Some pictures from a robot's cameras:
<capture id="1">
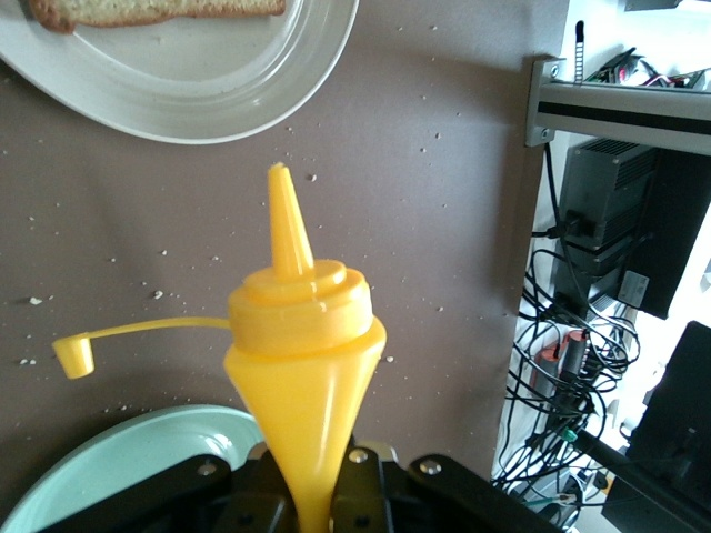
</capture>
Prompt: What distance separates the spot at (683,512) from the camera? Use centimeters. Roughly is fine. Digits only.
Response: 66

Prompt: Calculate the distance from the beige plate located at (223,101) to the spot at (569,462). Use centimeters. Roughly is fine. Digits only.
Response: 97

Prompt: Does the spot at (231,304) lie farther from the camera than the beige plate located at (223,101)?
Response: no

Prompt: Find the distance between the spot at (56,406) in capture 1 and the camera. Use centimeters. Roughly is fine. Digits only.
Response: 26

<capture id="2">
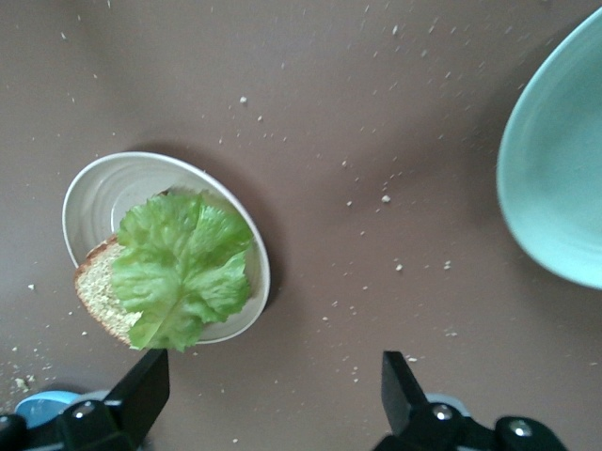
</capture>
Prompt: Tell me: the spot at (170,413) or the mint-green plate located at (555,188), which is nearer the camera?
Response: mint-green plate located at (555,188)

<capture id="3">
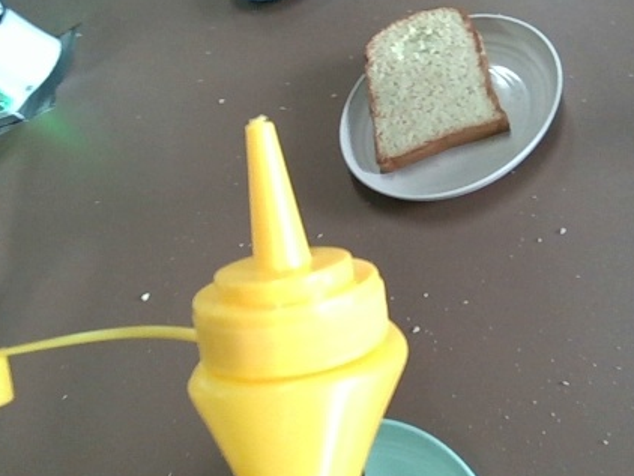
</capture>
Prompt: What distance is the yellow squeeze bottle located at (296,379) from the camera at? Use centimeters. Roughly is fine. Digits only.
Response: 11

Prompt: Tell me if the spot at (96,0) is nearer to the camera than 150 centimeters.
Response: yes

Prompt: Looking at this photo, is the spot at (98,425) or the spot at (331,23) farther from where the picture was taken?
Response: spot at (331,23)

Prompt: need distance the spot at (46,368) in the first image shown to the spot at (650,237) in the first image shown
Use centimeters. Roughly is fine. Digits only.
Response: 72

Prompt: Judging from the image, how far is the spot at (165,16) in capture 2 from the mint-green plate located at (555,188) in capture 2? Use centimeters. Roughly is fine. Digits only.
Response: 30

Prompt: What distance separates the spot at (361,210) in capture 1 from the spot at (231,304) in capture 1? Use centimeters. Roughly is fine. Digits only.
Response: 24

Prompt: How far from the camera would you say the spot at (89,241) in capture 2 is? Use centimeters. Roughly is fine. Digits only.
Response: 35

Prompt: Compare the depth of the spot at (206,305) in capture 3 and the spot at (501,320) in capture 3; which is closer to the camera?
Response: spot at (206,305) in capture 3

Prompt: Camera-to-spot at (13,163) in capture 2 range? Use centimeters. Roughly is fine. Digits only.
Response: 34

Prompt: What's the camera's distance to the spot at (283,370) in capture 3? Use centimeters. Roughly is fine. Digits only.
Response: 11

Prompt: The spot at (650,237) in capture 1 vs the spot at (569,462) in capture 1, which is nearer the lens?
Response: spot at (650,237) in capture 1

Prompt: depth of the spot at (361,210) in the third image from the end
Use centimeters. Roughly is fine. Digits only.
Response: 35

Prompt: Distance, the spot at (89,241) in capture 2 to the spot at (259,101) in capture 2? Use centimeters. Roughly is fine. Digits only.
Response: 22

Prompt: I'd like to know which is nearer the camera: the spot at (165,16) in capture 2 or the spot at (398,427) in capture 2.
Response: spot at (398,427) in capture 2

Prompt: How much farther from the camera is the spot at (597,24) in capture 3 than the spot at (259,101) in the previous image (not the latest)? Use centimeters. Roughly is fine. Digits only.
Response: 22

